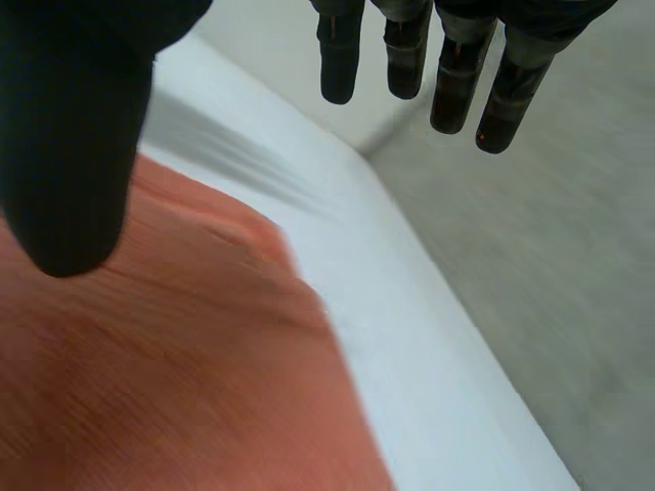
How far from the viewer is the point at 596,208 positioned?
0.58 metres

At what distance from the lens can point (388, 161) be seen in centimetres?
85.1

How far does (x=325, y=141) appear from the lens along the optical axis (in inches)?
28.85

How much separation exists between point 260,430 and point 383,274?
30.9cm

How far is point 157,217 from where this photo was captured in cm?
25.5

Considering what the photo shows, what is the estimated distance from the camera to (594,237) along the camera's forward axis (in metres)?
0.57

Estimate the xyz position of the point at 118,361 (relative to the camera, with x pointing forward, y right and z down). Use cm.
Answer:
(17.7, -9.1, 5.3)

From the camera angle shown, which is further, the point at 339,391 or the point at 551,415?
the point at 551,415

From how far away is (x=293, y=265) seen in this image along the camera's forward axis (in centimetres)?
34.9

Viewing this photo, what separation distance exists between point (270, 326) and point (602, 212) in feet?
1.76

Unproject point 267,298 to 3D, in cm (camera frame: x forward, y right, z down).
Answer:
(29.0, -4.0, 4.0)

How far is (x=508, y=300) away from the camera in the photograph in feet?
2.05

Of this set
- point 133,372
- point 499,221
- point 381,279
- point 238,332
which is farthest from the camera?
point 499,221

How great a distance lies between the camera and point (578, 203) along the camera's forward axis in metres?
0.59

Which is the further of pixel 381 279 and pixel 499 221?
pixel 499 221

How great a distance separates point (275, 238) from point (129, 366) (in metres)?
0.19

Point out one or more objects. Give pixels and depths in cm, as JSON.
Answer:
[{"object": "cloth", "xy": [155, 380], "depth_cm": 18.4}]

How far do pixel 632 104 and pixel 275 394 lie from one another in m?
0.66
